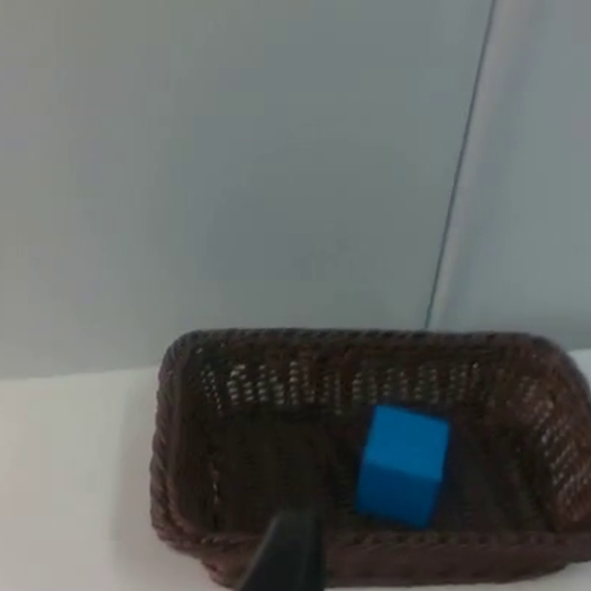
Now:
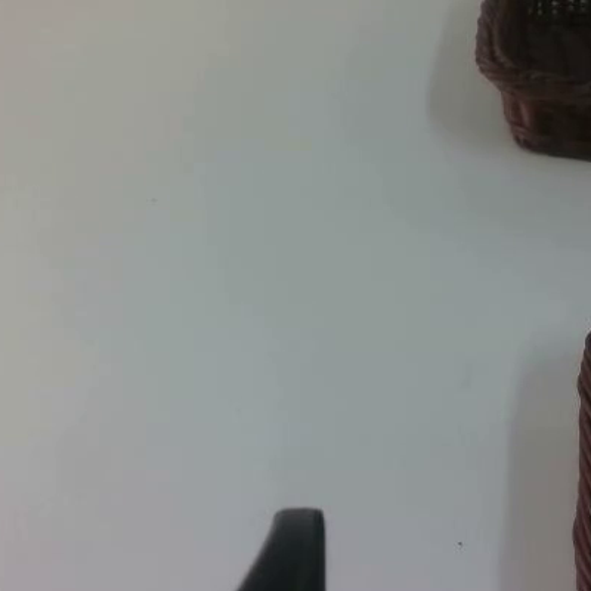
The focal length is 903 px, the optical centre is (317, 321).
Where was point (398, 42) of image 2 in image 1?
[72, 456]
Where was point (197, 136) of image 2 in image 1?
out of view
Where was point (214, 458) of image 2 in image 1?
out of view
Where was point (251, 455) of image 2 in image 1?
out of view
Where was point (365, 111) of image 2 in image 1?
[39, 565]
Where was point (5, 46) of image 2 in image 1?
out of view
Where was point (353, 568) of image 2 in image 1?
out of view
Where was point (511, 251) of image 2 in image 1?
out of view
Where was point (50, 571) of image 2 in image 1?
out of view
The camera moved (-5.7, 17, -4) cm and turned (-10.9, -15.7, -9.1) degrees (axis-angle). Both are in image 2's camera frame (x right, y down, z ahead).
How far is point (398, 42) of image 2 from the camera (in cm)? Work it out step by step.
Same point in image 1: (72, 456)
Lens distortion: small
Corrected for the turn = (72, 456) rotated by (10.9, 15.7, 9.1) degrees = (322, 262)
Parallax in y = 262 - 42 = 220 px
Pixels from centre = 262 - 321 = -59 px
Depth = (focal length * move down - pixels from centre * move ahead) / parallax = (903 * 17 - (-59) * (-4)) / 220 = (15351 - 236) / 220 = 15115 / 220 = 68.7 cm
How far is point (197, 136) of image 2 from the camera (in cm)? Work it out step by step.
Same point in image 1: out of view, so can't triangulate
Estimated depth ~ 62.0 cm
